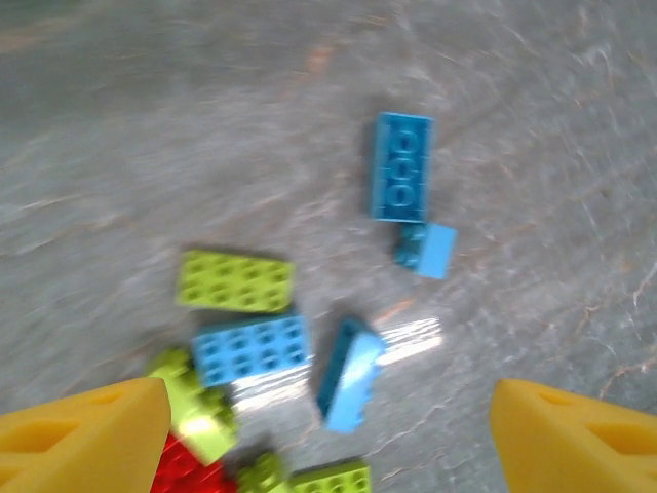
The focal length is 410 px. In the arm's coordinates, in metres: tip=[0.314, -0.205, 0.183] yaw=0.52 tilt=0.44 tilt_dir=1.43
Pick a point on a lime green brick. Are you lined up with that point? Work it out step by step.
Lime green brick: at (220, 281)
Where the gripper would land: (258, 280)
Error right in the picture ≈ -0.023 m
Error up in the picture ≈ 0.000 m
Picture right, in the arm's axes = (cos(yaw), sin(yaw)) = (cos(0.52), sin(0.52)) = (0.868, 0.497)
Picture up, in the arm's axes = (-sin(yaw), cos(yaw)) = (-0.497, 0.868)
Move = error right × picture right + error up × picture up = -0.023 × (0.868, 0.497) + 0.000 × (-0.497, 0.868) = (-0.020, -0.011) m
Goal = tip + move = (0.314, -0.205) + (-0.020, -0.011) = (0.294, -0.216) m
Length of the move = √((-0.020)² + (-0.011)²) = 0.023 m
Lined up (within 0.02 m)? 0.023 ≥ 0.02, so no
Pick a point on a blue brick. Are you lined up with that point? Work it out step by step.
Blue brick: at (343, 395)
Where the gripper would land: (258, 280)
Error right in the picture ≈ 0.045 m
Error up in the picture ≈ -0.070 m
Picture right, in the arm's axes = (cos(yaw), sin(yaw)) = (cos(0.52), sin(0.52)) = (0.868, 0.497)
Picture up, in the arm's axes = (-sin(yaw), cos(yaw)) = (-0.497, 0.868)
Move = error right × picture right + error up × picture up = 0.045 × (0.868, 0.497) + (-0.070) × (-0.497, 0.868) = (0.074, -0.038) m
Goal = tip + move = (0.314, -0.205) + (0.074, -0.038) = (0.388, -0.243) m
Length of the move = √(0.074² + (-0.038)²) = 0.083 m
Lined up (within 0.02 m)? 0.083 ≥ 0.02, so no
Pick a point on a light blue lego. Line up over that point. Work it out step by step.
Light blue lego: at (423, 252)
Where the gripper would land: (258, 280)
Error right in the picture ≈ 0.096 m
Error up in the picture ≈ 0.015 m
Picture right, in the arm's axes = (cos(yaw), sin(yaw)) = (cos(0.52), sin(0.52)) = (0.868, 0.497)
Picture up, in the arm's axes = (-sin(yaw), cos(yaw)) = (-0.497, 0.868)
Move = error right × picture right + error up × picture up = 0.096 × (0.868, 0.497) + 0.015 × (-0.497, 0.868) = (0.076, 0.061) m
Goal = tip + move = (0.314, -0.205) + (0.076, 0.061) = (0.390, -0.144) m
Length of the move = √(0.076² + 0.061²) = 0.097 m
Lined up already (within 0.02 m)? 0.097 ≥ 0.02, so no
